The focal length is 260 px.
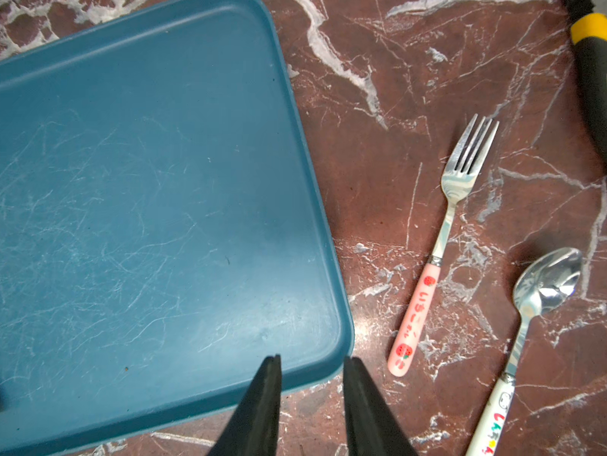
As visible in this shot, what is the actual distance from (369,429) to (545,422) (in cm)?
23.6

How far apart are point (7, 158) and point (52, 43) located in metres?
0.087

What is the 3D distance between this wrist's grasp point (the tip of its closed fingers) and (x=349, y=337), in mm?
97

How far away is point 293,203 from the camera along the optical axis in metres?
0.188

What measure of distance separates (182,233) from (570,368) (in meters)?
0.309

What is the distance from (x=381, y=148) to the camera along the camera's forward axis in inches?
7.36

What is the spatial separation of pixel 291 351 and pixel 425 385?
0.108 metres

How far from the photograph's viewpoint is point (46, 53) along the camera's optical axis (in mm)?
187

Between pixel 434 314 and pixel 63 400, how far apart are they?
11.77 inches

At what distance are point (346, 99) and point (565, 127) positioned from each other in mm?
159

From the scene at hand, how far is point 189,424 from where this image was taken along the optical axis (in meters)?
0.212

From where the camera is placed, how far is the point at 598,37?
0.157 metres

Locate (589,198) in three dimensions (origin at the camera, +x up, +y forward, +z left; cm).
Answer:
(2.0, 18.0, -20.9)

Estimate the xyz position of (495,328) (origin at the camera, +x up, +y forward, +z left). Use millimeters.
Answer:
(-72, 192, -147)

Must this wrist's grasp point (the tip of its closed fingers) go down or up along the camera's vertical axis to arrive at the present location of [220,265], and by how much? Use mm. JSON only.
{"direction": "up", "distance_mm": 23}

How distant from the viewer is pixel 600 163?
17.8cm

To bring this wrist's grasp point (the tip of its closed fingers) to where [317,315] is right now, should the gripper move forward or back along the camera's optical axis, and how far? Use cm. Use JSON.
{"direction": "forward", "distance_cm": 9.9}

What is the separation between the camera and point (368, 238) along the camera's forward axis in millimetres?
192

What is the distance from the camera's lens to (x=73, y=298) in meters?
0.202

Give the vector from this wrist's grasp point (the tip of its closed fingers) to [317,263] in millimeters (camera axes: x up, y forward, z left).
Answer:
(25, 95, -7)

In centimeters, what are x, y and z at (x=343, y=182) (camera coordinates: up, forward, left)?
(3.2, 19.1, -3.1)

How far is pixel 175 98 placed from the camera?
18.8 centimetres
